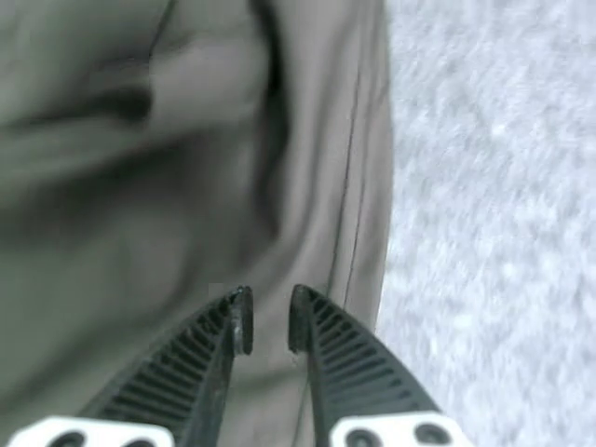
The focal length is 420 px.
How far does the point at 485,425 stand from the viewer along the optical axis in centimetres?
14.9

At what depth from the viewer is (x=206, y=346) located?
0.100 metres

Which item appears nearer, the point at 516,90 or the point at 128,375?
the point at 128,375

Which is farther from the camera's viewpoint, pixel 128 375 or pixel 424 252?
pixel 424 252

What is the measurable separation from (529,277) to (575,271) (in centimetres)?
1.7

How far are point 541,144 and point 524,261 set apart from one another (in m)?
0.044

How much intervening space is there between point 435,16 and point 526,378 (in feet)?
0.457

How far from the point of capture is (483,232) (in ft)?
0.510

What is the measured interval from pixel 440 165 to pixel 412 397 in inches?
3.86

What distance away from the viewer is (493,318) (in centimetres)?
15.3

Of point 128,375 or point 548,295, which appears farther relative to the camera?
point 548,295

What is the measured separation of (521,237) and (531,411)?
0.062 m

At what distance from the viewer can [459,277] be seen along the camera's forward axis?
15.4 cm

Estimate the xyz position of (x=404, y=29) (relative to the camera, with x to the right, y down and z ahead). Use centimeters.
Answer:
(3.9, -7.6, 16.4)

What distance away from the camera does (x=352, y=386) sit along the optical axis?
0.286ft

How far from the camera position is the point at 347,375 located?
0.295 ft

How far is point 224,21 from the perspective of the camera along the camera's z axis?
0.520 ft

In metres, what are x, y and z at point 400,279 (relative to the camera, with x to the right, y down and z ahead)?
(0.035, 0.021, 0.155)

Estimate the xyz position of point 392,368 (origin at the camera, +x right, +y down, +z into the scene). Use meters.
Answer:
(0.019, 0.032, 0.092)

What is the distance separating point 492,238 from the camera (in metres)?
0.155

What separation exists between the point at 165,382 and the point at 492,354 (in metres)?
0.116
